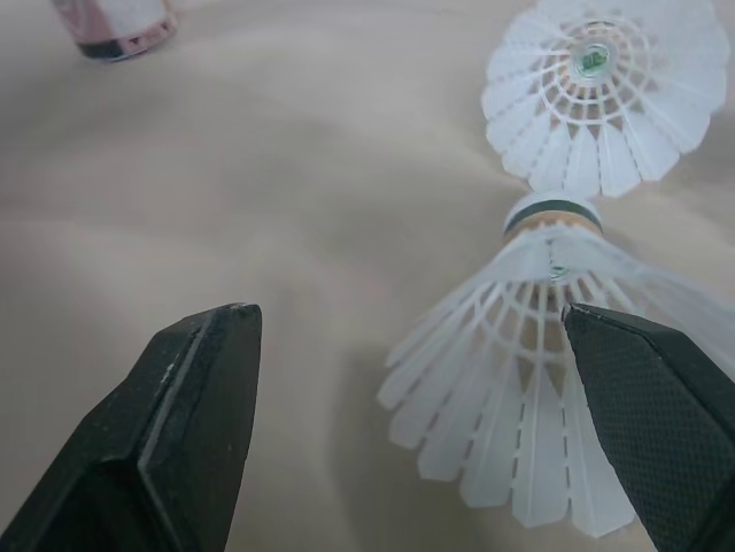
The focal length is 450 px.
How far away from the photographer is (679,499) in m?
0.062

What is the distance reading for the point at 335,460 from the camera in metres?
0.096

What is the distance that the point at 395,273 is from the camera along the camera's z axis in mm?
133

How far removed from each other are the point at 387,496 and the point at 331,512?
0.038ft

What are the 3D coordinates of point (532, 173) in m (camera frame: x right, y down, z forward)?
(0.057, -0.036, 0.157)

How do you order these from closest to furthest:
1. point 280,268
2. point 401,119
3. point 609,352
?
point 609,352 → point 280,268 → point 401,119

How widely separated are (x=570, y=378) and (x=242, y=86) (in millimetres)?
201

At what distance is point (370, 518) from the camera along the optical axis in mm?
88

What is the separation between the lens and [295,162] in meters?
0.173

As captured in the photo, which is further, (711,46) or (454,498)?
(711,46)

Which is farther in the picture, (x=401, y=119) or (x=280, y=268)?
(x=401, y=119)

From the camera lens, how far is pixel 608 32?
152 millimetres

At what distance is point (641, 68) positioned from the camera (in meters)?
0.149

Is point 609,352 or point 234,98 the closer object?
point 609,352

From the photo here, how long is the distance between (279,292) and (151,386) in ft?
0.234

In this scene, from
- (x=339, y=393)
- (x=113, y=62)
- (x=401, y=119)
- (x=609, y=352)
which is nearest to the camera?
(x=609, y=352)

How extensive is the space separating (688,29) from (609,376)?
5.01 inches

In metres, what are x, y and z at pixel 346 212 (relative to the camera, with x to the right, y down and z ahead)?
(-0.008, -0.022, 0.151)

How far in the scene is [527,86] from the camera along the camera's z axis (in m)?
0.161

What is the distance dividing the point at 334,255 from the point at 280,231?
0.072ft

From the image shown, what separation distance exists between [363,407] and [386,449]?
11 mm

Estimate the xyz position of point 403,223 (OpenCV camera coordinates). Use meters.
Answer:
(0.011, -0.017, 0.145)

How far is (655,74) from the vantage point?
0.147 metres
